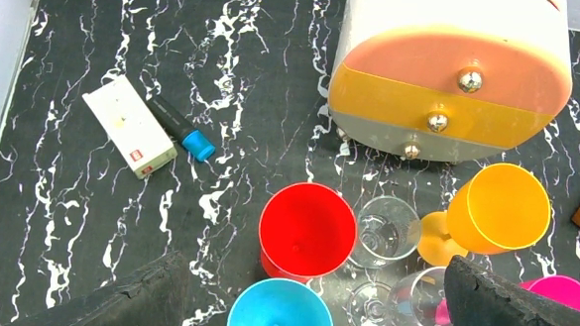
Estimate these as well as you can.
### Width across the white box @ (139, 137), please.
5.6 cm

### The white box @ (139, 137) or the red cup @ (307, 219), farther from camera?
the white box

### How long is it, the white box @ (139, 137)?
11.7 cm

